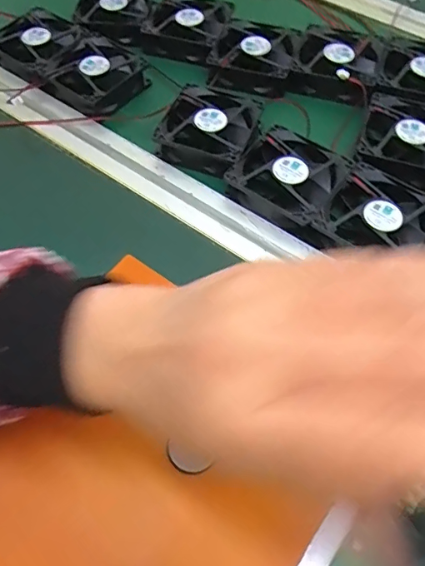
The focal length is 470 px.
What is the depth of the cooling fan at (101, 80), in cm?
46.5
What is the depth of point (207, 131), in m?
0.407
